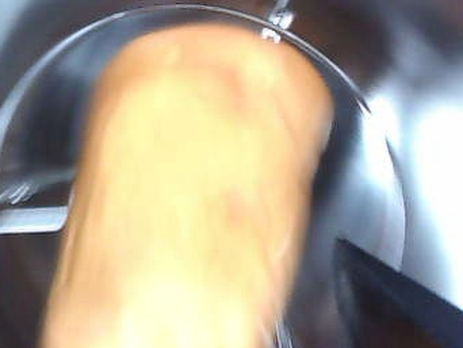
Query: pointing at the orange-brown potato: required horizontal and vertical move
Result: right: 0.006 m / up: 0.013 m
